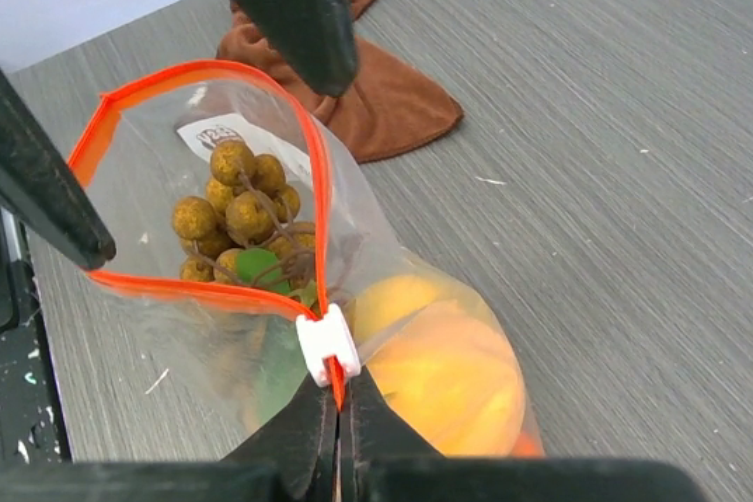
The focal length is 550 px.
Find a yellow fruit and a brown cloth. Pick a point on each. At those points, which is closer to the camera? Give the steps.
Yellow fruit: at (232, 157), depth ≈ 25.2 cm
Brown cloth: at (393, 112), depth ≈ 49.0 cm
Comparison: 25.2 < 49.0
Closer to the camera: yellow fruit
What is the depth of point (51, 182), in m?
0.089
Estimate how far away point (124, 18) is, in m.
0.663
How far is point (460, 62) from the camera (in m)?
0.517
